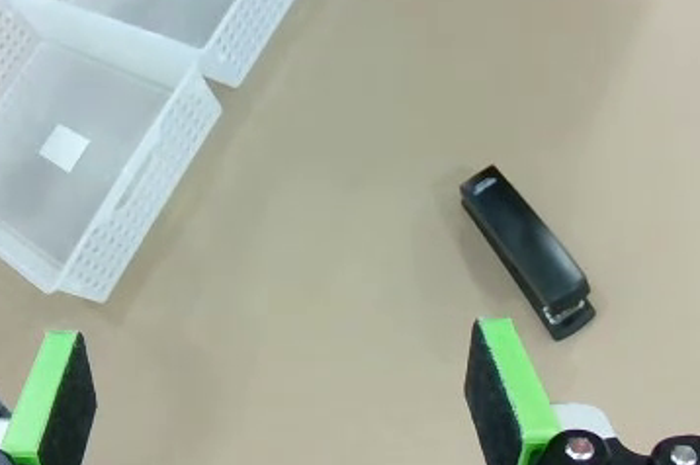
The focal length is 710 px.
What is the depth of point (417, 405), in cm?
43.7
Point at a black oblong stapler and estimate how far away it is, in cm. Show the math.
Pixel: (526, 245)
Edge pixels: (504, 267), (553, 234)
Apparent span = √((553 - 504)² + (267 - 234)²) = 59 px
True span ≈ 3.6 cm
Depth = focal length · true span / apparent span = 710 · 3.6 / 59 = 43.3 cm
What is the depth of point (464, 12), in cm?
55.8
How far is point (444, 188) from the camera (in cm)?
49.9
